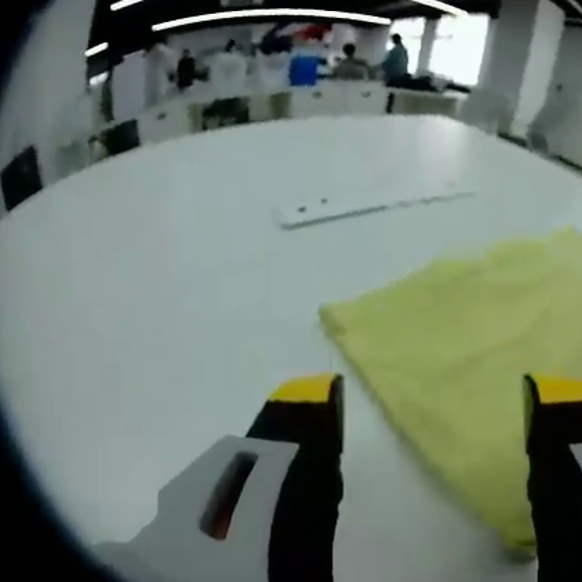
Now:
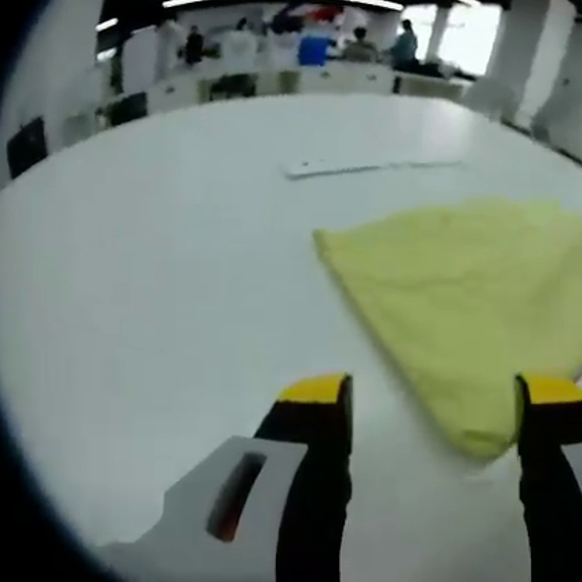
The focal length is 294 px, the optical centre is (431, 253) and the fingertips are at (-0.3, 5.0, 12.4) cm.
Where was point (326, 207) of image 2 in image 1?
[329, 262]
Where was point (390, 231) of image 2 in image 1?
[408, 296]
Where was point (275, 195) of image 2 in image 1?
[271, 249]
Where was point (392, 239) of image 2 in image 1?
[411, 308]
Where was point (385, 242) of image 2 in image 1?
[403, 313]
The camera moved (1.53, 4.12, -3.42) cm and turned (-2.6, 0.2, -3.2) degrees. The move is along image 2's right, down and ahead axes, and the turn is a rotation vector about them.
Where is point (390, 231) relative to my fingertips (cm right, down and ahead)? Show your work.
Same point in image 1: (408, 296)
Lens distortion: small
With the camera's turn undone = (408, 296) rotated by (2.6, -0.2, 3.2) degrees = (405, 281)
Shift in y = 281 - 231 = 50 px
Pixels from centre = 281 - 253 = 28 px
Depth = (focal length * move down - pixels from centre * move ahead) / shift = (294 * 4.12 - 28 * (-3.42)) / 50 = (1211.28 - (-95.76)) / 50 = 1307.04 / 50 = 26.1 cm
Right of the camera = (x - centre x) * depth / focal length = (390 - 431) * 26.1 / 294 = -3.6 cm
Down from the camera = (y - centre y) * depth / focal length = (231 - 253) * 26.1 / 294 = -2.0 cm
Offset = (right, down, depth) - fingertips = (-3.6, -2.0, 26.1) - (-0.3, 5.0, 12.4) = (-3.3, -7.0, 13.7) cm
Would the fingertips close on that exact spot? no
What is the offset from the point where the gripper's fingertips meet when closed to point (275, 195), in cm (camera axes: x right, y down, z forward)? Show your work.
Same point in image 1: (271, 249)
Lens distortion: too large to triangulate
Estimated depth ~ 27.8 cm
Right of the camera ~ -16.7 cm
Down from the camera ~ -6.2 cm
Offset = (right, down, depth) - fingertips = (-16.7, -6.2, 27.8) - (-0.3, 5.0, 12.4) = (-16.4, -11.2, 15.4) cm
Would the fingertips close on that exact spot? no
